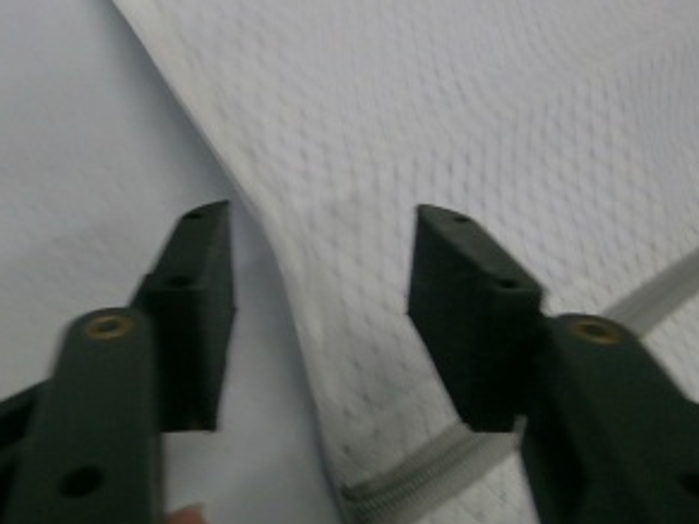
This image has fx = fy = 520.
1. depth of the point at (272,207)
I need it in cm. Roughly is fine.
13
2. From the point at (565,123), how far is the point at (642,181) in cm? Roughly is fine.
3
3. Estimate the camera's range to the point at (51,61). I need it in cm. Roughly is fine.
12
